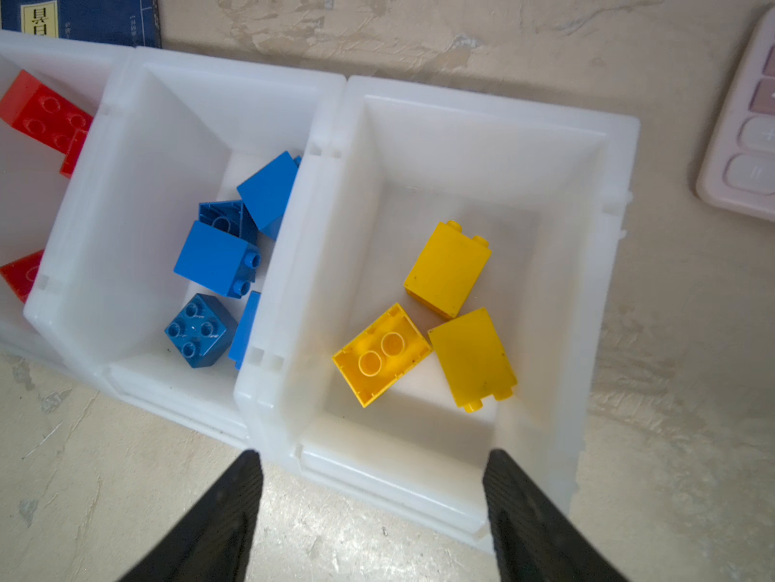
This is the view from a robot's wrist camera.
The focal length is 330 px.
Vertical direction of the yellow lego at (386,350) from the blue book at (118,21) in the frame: down
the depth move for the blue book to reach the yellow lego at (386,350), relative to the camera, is closer
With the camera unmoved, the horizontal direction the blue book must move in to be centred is right.
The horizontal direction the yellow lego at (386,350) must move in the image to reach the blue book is left.
